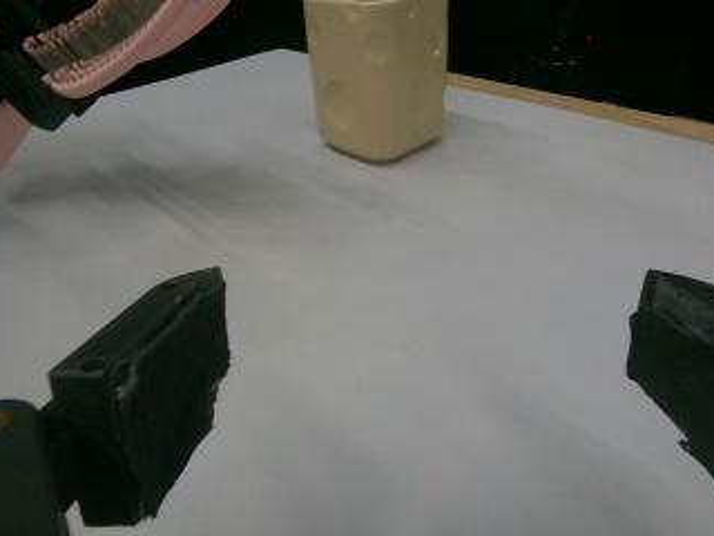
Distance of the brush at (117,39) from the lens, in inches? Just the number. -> 9.7
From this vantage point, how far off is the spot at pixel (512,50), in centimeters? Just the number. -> 147.3
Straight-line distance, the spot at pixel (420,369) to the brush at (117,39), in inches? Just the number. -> 8.6
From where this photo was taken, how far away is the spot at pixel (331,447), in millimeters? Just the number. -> 178
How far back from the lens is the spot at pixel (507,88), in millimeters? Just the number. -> 537
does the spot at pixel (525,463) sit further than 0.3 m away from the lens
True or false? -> false
